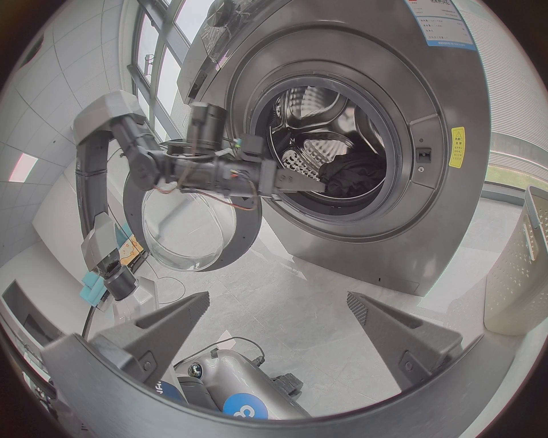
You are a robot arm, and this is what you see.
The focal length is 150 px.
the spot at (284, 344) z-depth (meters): 0.433
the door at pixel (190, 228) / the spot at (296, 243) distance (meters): 0.384
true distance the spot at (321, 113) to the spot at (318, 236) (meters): 0.405
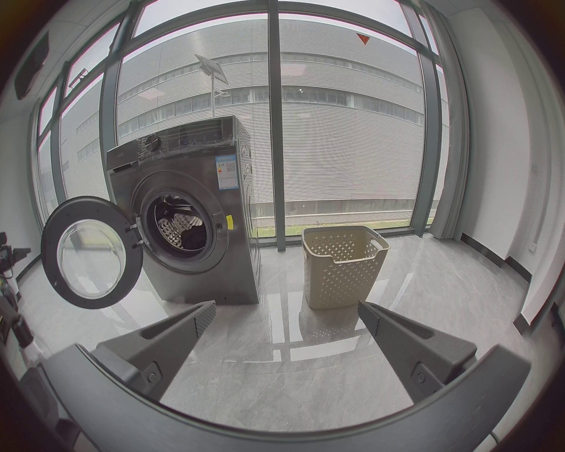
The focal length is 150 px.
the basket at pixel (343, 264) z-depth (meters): 0.568
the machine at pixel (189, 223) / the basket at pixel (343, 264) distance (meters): 0.643
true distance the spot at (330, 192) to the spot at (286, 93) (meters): 0.802
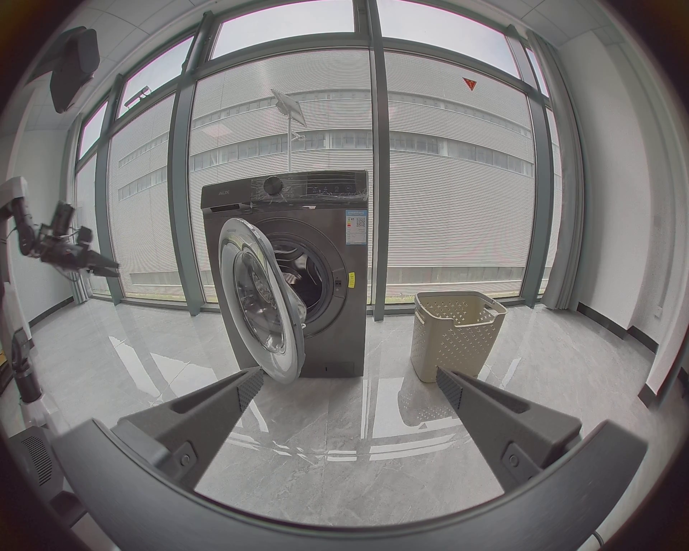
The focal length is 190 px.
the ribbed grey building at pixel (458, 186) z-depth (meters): 1.100
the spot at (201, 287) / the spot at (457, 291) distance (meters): 1.829
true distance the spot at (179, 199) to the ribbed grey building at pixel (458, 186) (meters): 2.018
